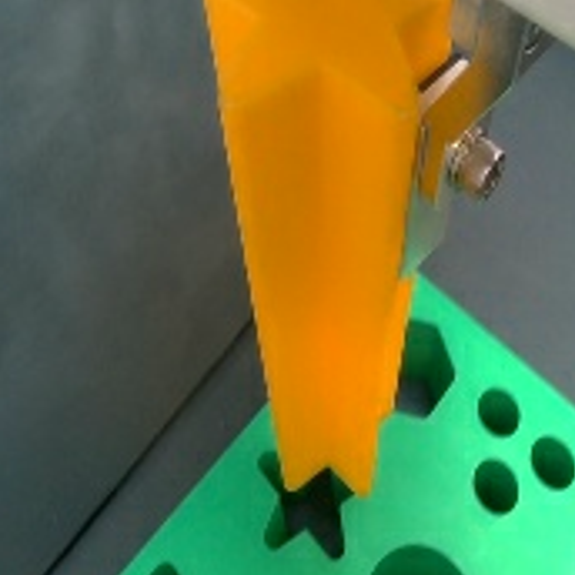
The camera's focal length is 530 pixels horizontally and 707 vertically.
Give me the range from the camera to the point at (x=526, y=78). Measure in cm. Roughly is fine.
48
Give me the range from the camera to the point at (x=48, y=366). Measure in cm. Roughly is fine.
30
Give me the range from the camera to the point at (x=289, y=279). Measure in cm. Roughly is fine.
13
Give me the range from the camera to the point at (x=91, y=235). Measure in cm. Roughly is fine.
31
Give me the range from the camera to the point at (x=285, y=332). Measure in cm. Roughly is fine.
15
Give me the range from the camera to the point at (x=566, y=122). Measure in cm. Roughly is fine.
44
